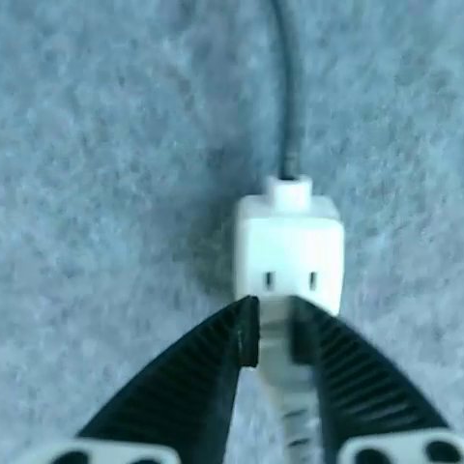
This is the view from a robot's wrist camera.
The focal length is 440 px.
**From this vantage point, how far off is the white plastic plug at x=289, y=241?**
4.6 in

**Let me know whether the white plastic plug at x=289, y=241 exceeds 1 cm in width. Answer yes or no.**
Yes

